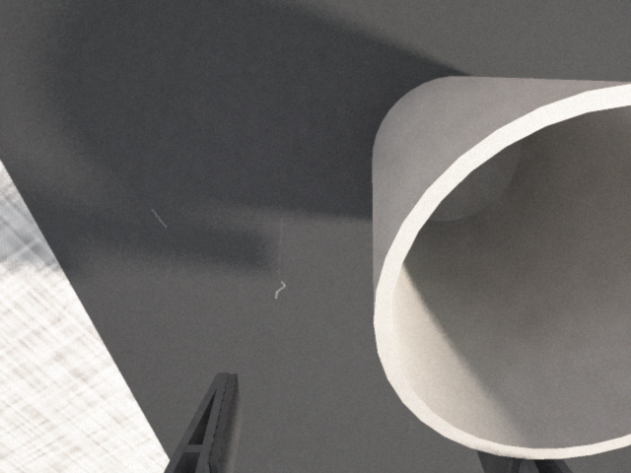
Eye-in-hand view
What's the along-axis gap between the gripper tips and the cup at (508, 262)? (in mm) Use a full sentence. Along the tool axis, the cup at (508, 262) sits beyond the tool tip by 30 mm.
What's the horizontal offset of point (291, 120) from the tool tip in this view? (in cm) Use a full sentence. The horizontal offset in the image from the tool tip to point (291, 120) is 1.8 cm left.
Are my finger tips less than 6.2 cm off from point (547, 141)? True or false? false
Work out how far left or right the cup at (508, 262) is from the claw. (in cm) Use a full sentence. The lateral move that lines the hand up with the cup at (508, 262) is 4.9 cm right.
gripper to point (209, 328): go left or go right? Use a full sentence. Aligning the TCP with point (209, 328) requires a shift to the left.
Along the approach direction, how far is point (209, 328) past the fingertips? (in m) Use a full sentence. For the fingertips to be even with point (209, 328), the arm must advance 0.063 m.
